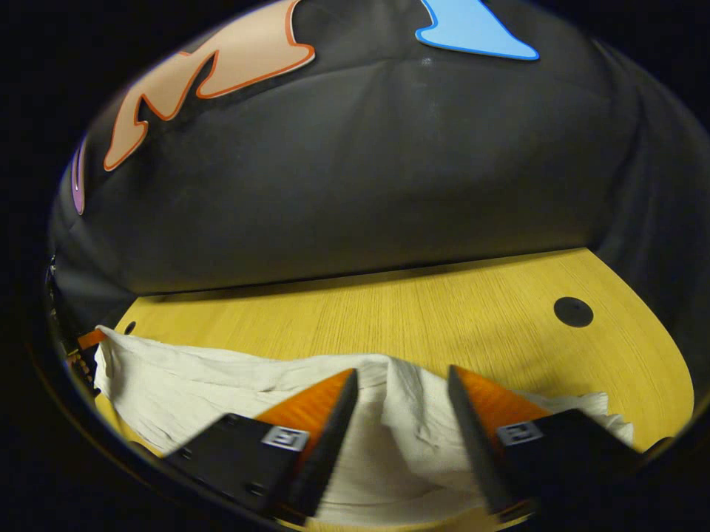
Input: How far away does the black booth wall at x=385, y=199 sit from the point where this was shot? Answer in a sentence. Don't guess: give none if it isn't shown.
Output: Its depth is about 24.0 centimeters.
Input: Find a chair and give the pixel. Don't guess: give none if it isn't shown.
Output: none
Input: What's the distance from my viewpoint to the spot at pixel x=452, y=314? Tell me briefly.
Output: Close to 24.9 centimeters.
Input: Is the spot at pixel x=476, y=423 nearer the camera than the spot at pixel x=297, y=363 is?
Output: yes
